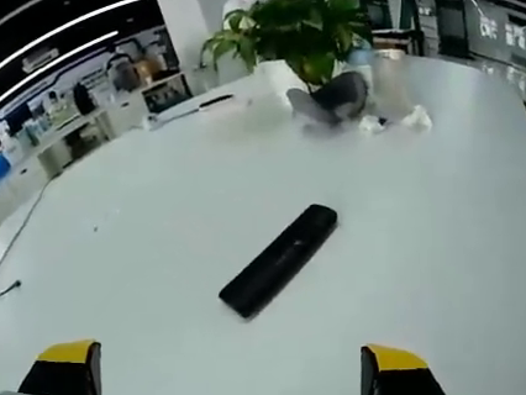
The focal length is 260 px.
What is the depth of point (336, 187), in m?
0.318
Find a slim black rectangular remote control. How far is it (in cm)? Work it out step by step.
Pixel: (279, 259)
Edge pixels: (268, 245), (296, 273)
Size in the image = √((296 - 268)² + (273 - 245)²) = 40 px
Physical size ≈ 4.0 cm
Depth = focal length · physical size / size in the image = 260 · 4.0 / 40 = 26.0 cm
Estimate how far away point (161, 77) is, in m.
2.533
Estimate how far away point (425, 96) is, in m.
0.471
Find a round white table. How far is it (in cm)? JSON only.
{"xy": [443, 257], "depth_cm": 19.3}
